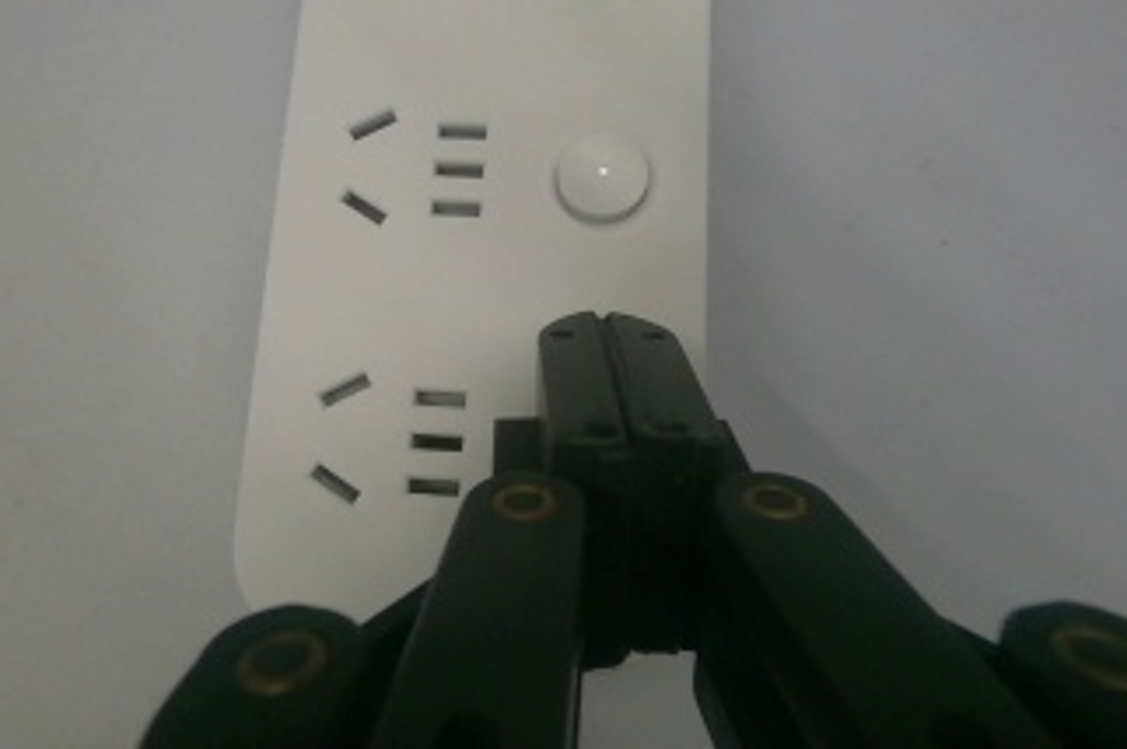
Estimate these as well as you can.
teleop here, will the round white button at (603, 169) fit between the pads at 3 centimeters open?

Yes.

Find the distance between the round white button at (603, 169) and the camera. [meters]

Approximately 0.111 meters.

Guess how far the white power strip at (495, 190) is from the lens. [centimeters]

Roughly 11.2 centimeters.

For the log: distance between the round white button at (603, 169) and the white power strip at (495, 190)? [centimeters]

Around 1.6 centimeters, point to point.

